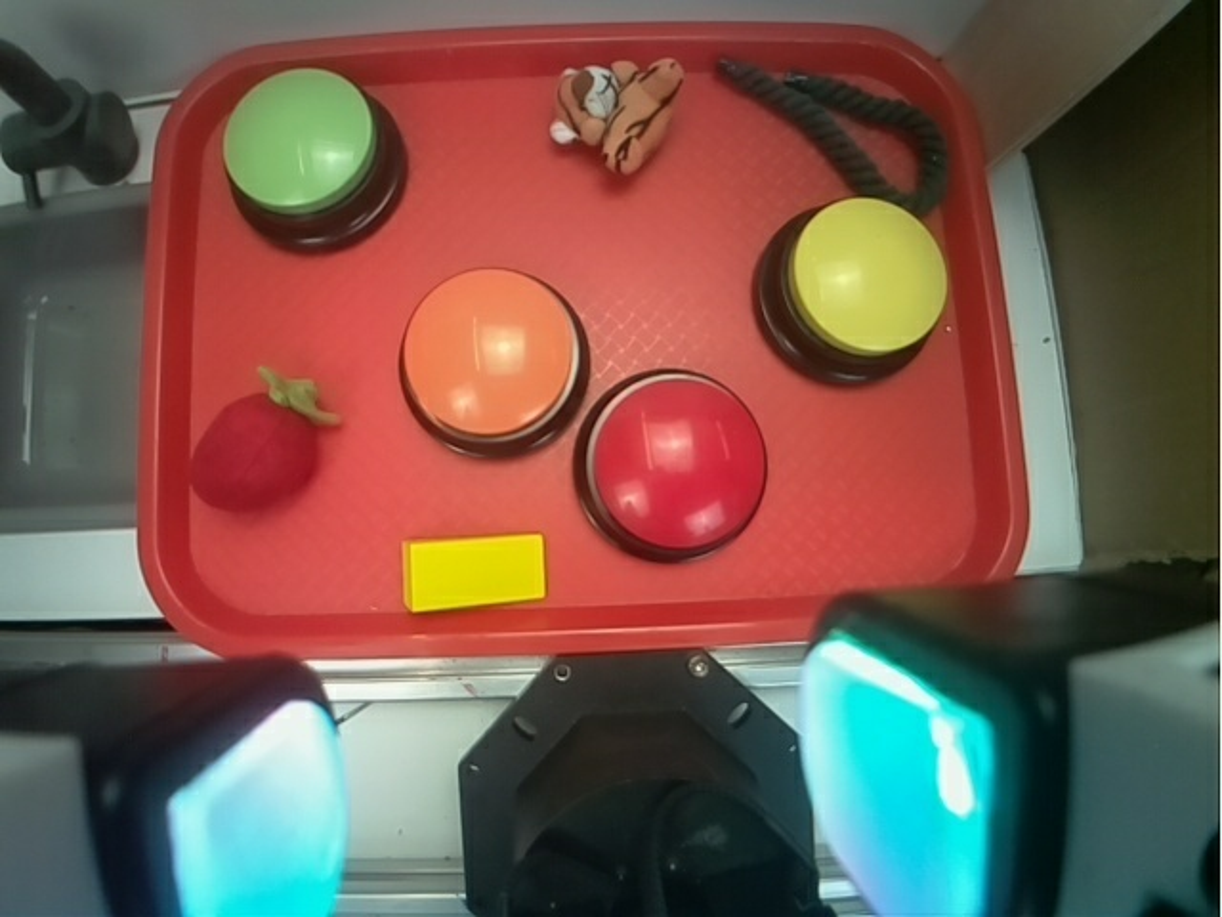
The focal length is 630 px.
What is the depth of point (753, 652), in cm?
29.0
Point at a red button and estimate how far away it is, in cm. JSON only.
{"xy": [673, 459], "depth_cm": 26.9}
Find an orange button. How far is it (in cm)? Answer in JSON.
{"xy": [493, 354], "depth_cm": 26.1}
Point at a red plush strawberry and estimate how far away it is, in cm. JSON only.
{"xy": [254, 451], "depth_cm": 26.0}
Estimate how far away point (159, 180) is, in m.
0.286
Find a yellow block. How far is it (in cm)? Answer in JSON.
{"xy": [474, 572], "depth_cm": 27.6}
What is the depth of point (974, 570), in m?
0.291
